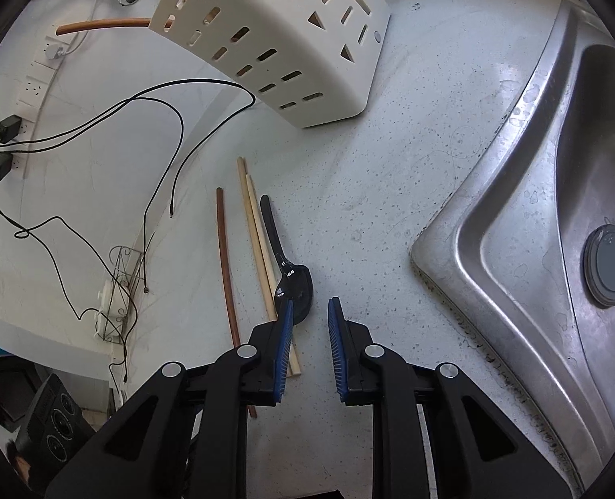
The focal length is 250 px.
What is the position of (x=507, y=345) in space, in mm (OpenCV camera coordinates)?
(83, 41, 71)

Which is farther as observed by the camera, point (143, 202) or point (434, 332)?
point (143, 202)

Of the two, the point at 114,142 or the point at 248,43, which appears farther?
the point at 114,142

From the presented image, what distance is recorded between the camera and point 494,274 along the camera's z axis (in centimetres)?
9.4

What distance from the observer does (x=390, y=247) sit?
0.130 m

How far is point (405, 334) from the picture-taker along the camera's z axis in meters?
0.111

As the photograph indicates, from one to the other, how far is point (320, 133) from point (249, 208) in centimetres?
9.8

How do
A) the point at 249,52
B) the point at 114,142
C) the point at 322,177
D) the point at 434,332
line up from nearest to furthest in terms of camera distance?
the point at 434,332
the point at 249,52
the point at 322,177
the point at 114,142

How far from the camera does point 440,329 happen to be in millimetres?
100

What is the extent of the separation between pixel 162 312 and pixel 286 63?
38.4 cm

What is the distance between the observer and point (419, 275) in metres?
0.115

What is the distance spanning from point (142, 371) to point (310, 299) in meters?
0.470

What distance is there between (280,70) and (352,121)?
0.071 m

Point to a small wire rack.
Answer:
[122, 288]

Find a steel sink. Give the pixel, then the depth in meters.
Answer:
[510, 233], 0.093 meters

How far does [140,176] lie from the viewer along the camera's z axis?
17.31 inches

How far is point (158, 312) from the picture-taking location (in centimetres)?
36.0

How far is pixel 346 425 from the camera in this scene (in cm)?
11.3

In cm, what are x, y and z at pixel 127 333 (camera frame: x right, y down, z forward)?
(-50.0, 23.3, 52.0)
